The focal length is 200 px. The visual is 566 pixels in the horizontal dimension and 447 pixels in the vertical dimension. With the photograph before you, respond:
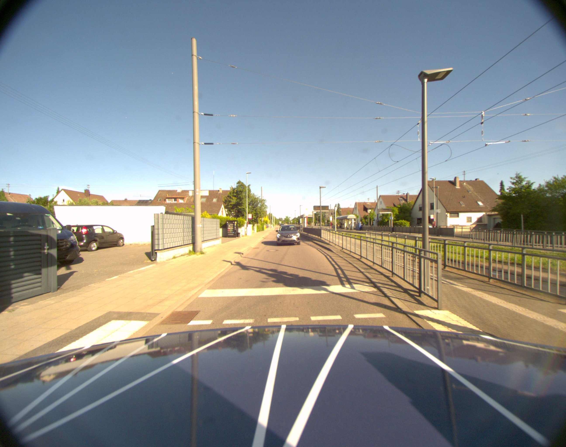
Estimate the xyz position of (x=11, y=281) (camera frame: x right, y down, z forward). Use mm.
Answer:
(-5013, 1021, 3657)

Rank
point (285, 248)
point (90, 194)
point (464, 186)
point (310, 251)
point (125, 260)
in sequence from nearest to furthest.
1. point (125, 260)
2. point (310, 251)
3. point (285, 248)
4. point (464, 186)
5. point (90, 194)

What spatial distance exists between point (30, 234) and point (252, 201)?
29.9 meters

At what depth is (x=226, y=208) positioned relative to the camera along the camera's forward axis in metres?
38.4

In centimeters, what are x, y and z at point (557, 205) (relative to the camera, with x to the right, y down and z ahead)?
(2526, -182, 1835)

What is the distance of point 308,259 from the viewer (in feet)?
30.5

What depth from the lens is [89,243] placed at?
1095cm

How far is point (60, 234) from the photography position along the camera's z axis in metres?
7.23

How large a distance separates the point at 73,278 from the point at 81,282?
1019 millimetres

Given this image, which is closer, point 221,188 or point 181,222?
point 181,222

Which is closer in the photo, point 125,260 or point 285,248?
point 125,260

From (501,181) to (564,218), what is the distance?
211 feet

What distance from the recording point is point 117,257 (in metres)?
9.77

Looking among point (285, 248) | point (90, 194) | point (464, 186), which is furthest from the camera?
point (90, 194)

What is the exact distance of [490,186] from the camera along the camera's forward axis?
38370 mm

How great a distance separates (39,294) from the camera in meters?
4.06

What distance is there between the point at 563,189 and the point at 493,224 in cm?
1378

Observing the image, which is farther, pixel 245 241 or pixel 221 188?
pixel 221 188

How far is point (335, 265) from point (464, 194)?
43386 mm

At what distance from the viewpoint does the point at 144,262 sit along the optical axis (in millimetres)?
8576

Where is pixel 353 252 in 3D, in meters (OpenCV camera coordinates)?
(3.19, 1.24, 9.15)

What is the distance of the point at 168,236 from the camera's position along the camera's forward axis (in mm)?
8335

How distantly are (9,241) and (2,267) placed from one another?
0.45m
